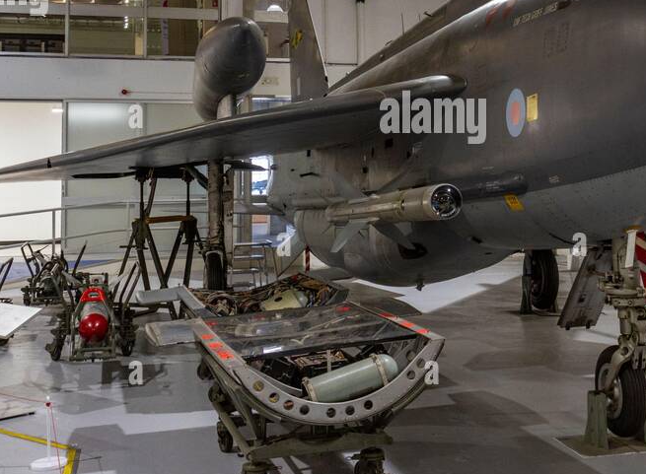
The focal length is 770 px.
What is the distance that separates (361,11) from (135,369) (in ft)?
48.6

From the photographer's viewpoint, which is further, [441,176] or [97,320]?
[97,320]

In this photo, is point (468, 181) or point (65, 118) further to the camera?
point (65, 118)

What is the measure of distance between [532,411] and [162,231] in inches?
618

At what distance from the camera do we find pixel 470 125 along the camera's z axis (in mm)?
4873

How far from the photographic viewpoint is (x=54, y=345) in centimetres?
827

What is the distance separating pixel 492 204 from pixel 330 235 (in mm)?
3701

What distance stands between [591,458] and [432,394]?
185cm

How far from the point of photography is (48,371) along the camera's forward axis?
782 centimetres

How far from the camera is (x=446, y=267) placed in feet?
21.9

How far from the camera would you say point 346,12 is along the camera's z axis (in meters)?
20.0

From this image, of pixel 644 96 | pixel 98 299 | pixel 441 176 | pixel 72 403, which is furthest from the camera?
pixel 98 299

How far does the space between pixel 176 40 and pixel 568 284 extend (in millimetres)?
12041

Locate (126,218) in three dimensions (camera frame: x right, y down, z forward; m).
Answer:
(-4.70, -0.51, 19.62)

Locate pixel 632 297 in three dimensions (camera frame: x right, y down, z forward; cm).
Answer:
(179, 36, 429)

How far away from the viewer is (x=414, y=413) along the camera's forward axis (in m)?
5.66

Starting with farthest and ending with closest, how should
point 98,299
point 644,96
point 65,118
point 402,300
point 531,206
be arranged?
1. point 65,118
2. point 402,300
3. point 98,299
4. point 531,206
5. point 644,96

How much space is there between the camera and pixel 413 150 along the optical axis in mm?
5860

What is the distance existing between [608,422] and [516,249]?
4.41 ft

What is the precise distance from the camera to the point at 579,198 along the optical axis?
4.08 m

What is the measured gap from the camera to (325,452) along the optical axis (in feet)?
12.9

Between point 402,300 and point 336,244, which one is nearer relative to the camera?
point 336,244

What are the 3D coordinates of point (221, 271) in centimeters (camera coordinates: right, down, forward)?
(-105, 35, 850)
